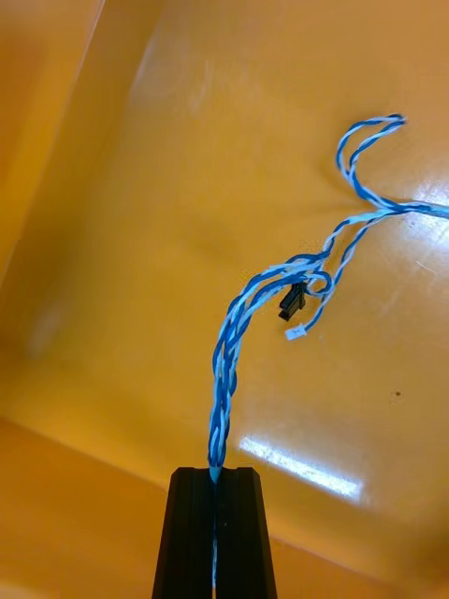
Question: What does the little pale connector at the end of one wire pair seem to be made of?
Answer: It seems to be made of plastic.

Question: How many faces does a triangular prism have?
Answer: A triangular prism has five faces.

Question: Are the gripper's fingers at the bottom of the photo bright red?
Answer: No, they're black.

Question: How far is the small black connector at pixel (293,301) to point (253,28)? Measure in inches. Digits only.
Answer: 4.1

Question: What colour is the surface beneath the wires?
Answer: The surface is a yellowish orange.

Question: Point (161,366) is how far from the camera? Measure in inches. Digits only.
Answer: 7.0

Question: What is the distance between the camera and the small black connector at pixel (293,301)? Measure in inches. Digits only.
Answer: 6.4

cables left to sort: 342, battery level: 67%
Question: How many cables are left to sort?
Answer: 342 cables.

